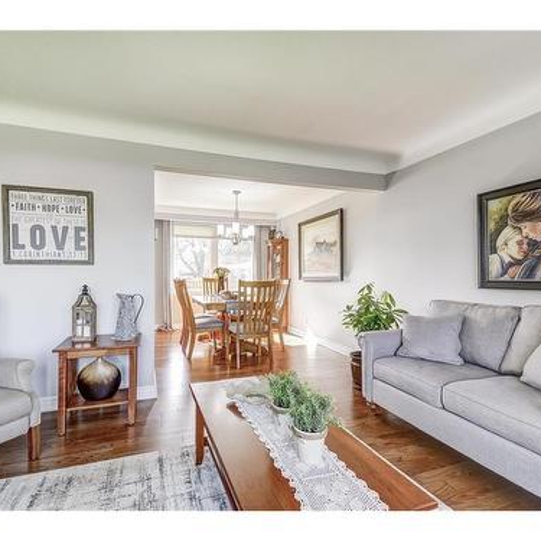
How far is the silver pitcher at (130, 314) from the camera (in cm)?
251.2
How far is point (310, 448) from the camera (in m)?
1.123
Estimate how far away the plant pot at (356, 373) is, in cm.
295.1
